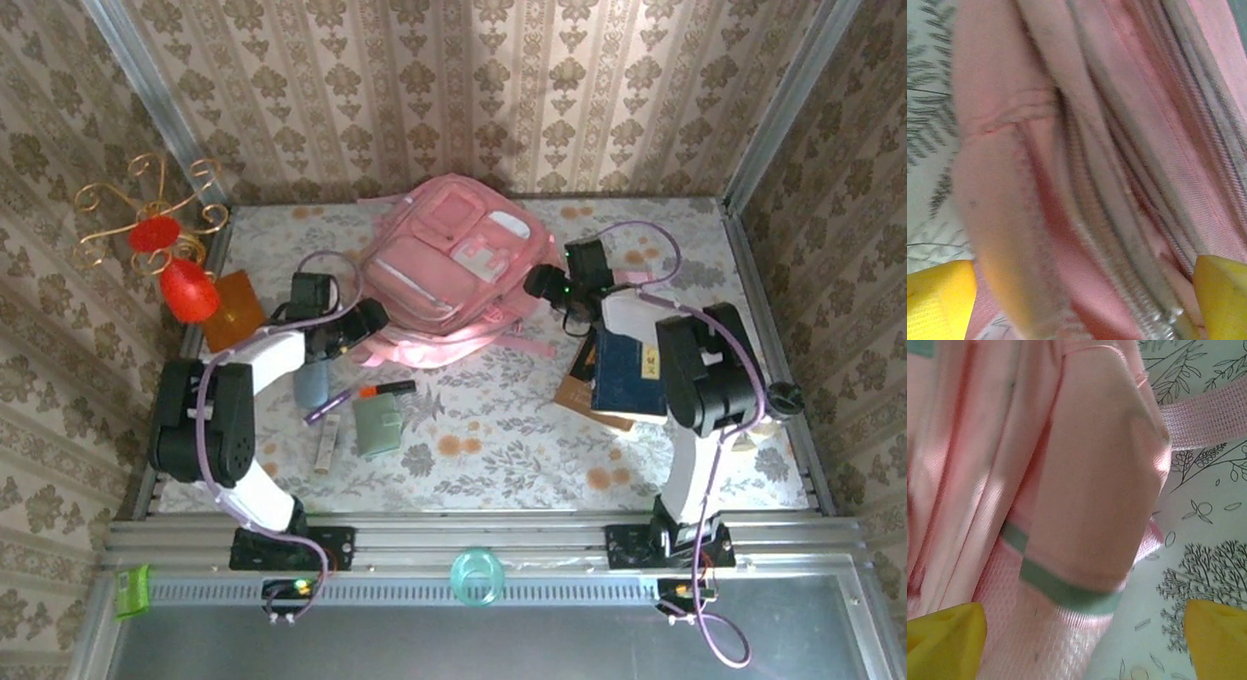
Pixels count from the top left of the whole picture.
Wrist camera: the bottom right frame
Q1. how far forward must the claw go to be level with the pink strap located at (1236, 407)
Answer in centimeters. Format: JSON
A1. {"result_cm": 5.5}

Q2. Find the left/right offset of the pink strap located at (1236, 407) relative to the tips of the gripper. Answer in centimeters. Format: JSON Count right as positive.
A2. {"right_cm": 6.5}

